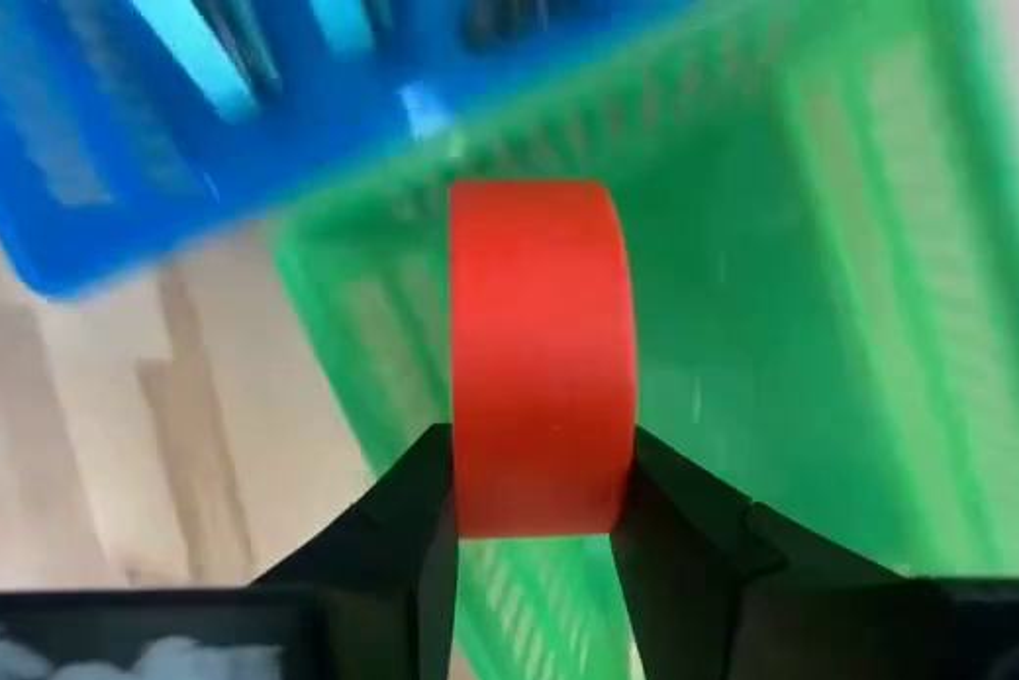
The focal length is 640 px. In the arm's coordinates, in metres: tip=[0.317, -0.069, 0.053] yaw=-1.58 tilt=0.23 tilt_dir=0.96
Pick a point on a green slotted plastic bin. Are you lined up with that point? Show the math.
Green slotted plastic bin: pixel (839, 294)
Where the gripper would land: (545, 457)
Gap right in the image ≈ 0.064 m
Gap up in the image ≈ 0.022 m
Image right, in the arm's axes = (cos(yaw), sin(yaw)) = (cos(-1.58), sin(-1.58)) = (-0.009, -1.000)
Image up, in the arm's axes = (-sin(yaw), cos(yaw)) = (1.000, -0.009)
Move = gap right × image right + gap up × image up = 0.064 × (-0.009, -1.000) + 0.022 × (1.000, -0.009) = (0.021, -0.064) m
Goal = tip + move = (0.317, -0.069) + (0.021, -0.064) = (0.338, -0.133) m
Distance to move = √(0.021² + (-0.064)²) = 0.067 m
Lined up (within 0.02 m)? 0.067 ≥ 0.02, so no
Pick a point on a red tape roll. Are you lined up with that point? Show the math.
Red tape roll: pixel (541, 353)
Where the gripper would land: (545, 457)
Gap right in the image ≈ 0.001 m
Gap up in the image ≈ 0.023 m
Image right, in the arm's axes = (cos(yaw), sin(yaw)) = (cos(-1.58), sin(-1.58)) = (-0.009, -1.000)
Image up, in the arm's axes = (-sin(yaw), cos(yaw)) = (1.000, -0.009)
Move = gap right × image right + gap up × image up = 0.001 × (-0.009, -1.000) + 0.023 × (1.000, -0.009) = (0.023, -0.001) m
Goal = tip + move = (0.317, -0.069) + (0.023, -0.001) = (0.340, -0.070) m
Distance to move = √(0.023² + (-0.001)²) = 0.023 m
Lined up (within 0.02 m)? 0.023 ≥ 0.02, so no
